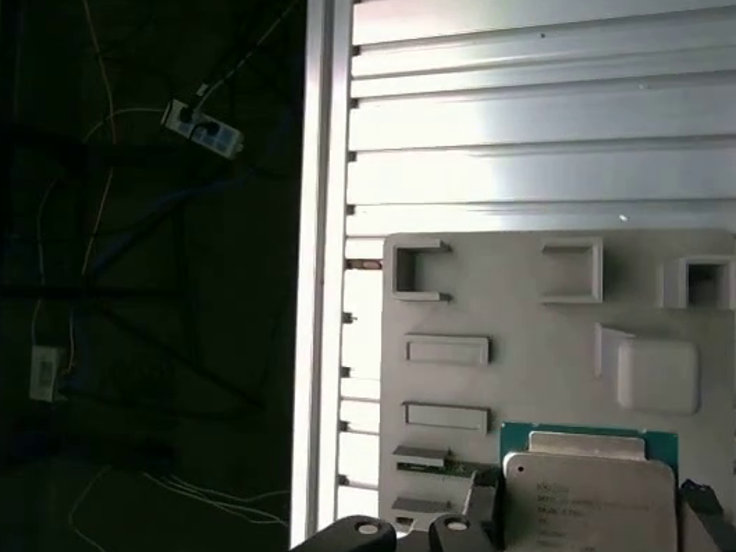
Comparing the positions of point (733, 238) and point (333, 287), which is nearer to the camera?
point (733, 238)

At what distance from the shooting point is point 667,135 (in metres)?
0.344

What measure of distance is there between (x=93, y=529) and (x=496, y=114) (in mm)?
1436

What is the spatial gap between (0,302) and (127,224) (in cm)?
45.6

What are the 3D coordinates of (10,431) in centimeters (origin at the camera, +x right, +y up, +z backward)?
(-95.2, -41.5, -142.4)

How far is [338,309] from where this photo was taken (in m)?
0.396

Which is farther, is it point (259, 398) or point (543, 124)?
point (259, 398)

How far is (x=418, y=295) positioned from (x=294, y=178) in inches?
36.29

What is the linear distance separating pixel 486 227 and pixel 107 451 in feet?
4.237

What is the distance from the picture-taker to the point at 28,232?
1432 millimetres

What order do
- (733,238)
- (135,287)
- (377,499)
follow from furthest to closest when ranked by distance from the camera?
(135,287) > (377,499) > (733,238)

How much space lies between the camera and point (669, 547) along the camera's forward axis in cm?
13.8

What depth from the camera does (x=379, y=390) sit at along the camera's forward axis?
15.10 inches

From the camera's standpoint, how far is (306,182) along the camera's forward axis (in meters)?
0.406

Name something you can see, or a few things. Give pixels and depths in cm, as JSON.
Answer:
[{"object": "cpu", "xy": [590, 523], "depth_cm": 14.4}, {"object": "tray", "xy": [560, 349], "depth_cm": 34.8}]

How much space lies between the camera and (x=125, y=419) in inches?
52.13

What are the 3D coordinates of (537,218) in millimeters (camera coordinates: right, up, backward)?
(110, 37, -362)

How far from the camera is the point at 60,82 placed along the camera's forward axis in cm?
142.2
